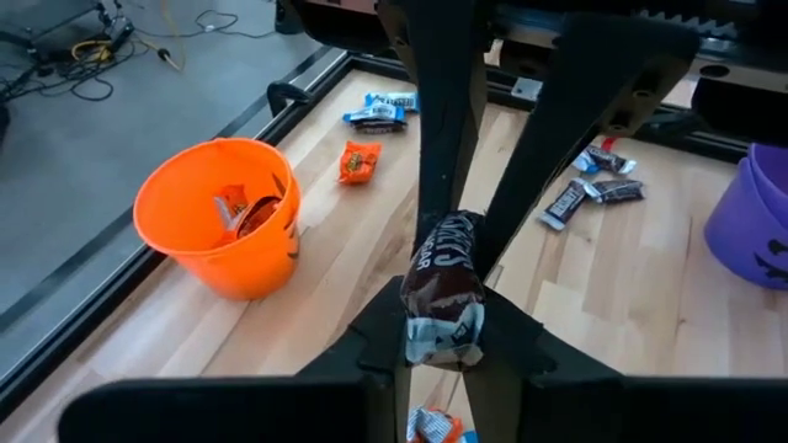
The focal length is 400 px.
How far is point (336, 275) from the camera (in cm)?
44.4
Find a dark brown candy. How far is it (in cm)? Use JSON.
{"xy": [441, 293], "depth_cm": 8.5}
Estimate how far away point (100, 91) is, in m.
2.191
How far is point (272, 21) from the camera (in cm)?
261.5
